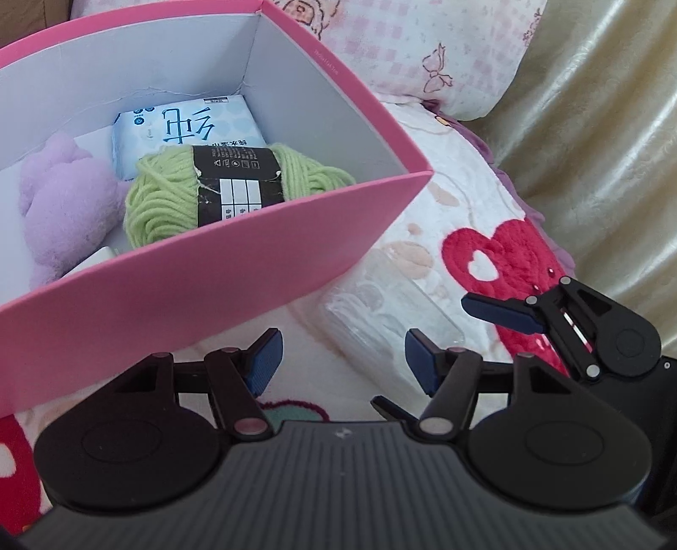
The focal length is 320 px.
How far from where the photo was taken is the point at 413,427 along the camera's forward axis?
2.38 inches

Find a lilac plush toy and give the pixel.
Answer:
[63,203]

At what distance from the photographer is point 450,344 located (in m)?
0.19

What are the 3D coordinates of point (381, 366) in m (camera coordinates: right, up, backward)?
(0.023, -0.059, -0.175)

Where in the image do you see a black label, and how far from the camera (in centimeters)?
(203, 190), 12.4 centimeters

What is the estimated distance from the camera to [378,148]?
0.492 ft

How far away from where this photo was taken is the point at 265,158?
14.9 cm

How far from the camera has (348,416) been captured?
0.560ft

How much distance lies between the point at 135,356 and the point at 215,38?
231 mm

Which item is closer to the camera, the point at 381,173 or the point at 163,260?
the point at 163,260

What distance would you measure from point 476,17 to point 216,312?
0.44m

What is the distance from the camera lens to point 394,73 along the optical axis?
1.064 feet

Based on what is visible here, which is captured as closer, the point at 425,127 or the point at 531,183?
the point at 425,127

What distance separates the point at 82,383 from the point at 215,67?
0.25m

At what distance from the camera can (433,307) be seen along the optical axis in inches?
7.79

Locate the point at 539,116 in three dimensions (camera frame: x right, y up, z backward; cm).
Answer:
(43.0, 32.1, -53.6)

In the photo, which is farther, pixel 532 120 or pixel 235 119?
pixel 532 120

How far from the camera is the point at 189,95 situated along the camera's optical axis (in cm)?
22.4

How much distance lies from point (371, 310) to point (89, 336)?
14.6cm
